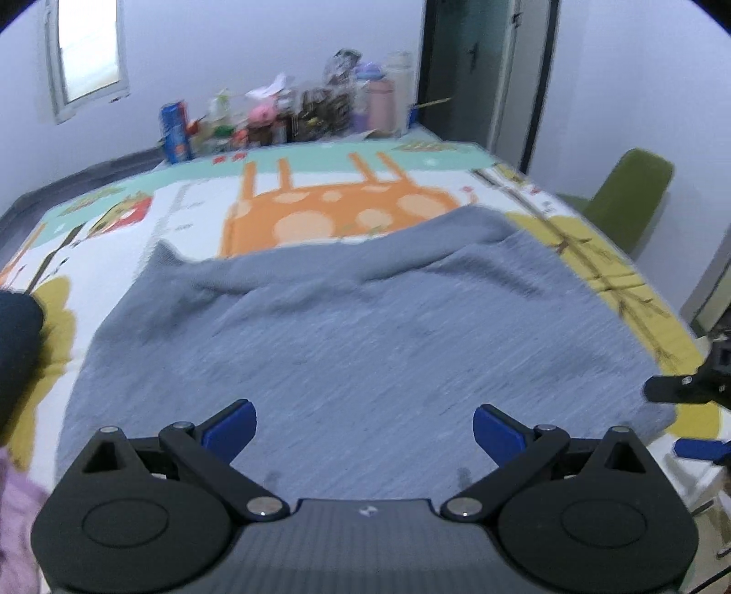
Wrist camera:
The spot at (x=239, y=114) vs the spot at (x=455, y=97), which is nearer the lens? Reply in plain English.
Looking at the spot at (x=239, y=114) and the spot at (x=455, y=97), the camera sits closer to the spot at (x=239, y=114).
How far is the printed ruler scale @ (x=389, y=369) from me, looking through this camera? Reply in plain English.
I can't spot any printed ruler scale.
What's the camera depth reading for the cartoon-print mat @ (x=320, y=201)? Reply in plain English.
The distance between the lens and the cartoon-print mat @ (x=320, y=201) is 47.4 cm.
